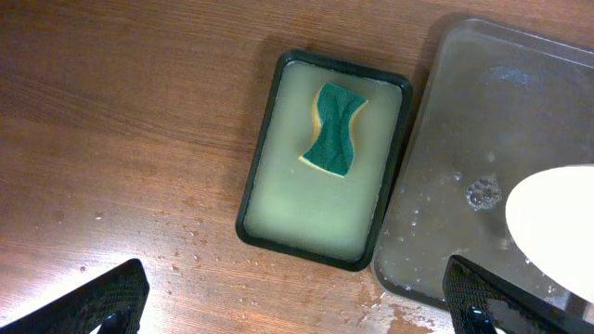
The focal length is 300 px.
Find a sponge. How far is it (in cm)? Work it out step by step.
Location: (334, 131)
Endpoints: (325, 169), (346, 89)
Span in the image = √((346 - 325)² + (169 - 89)²) = 83 px
True span ≈ 11.6 cm
Distance = focal length · true span / span in the image = 300 · 11.6 / 83 = 41.9 cm
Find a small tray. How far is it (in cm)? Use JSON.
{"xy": [247, 199], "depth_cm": 43.2}
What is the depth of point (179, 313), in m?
0.435
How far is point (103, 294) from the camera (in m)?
0.075
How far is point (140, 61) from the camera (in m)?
0.453
